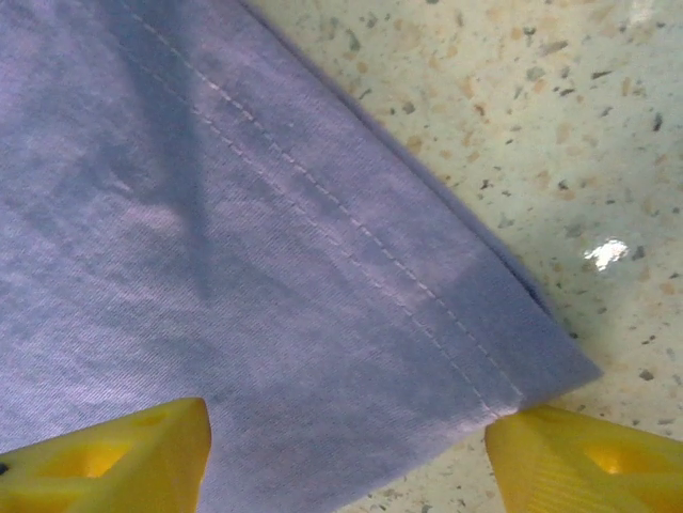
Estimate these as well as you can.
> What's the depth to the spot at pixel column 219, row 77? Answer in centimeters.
Somewhere near 7.8 cm.
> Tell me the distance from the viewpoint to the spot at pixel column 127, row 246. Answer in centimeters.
I'd estimate 9.2 cm.
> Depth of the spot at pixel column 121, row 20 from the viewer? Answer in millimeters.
Maybe 78 mm.
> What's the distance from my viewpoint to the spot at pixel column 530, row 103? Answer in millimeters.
70 mm.
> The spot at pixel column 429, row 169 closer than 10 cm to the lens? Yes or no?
Yes.
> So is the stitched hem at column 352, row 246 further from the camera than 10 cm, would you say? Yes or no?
No.
